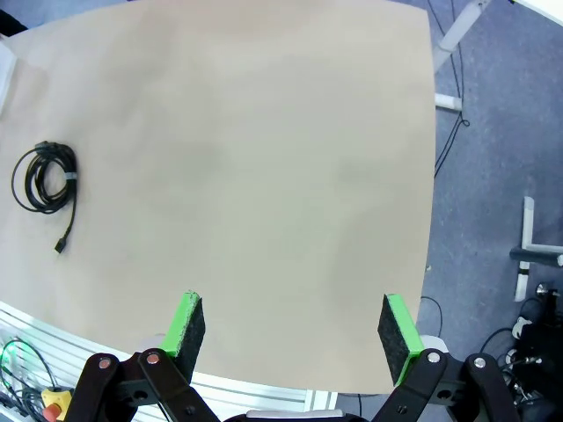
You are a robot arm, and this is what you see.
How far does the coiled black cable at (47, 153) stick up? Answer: About 3.5 cm.
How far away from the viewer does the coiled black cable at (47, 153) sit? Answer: About 41.6 cm.
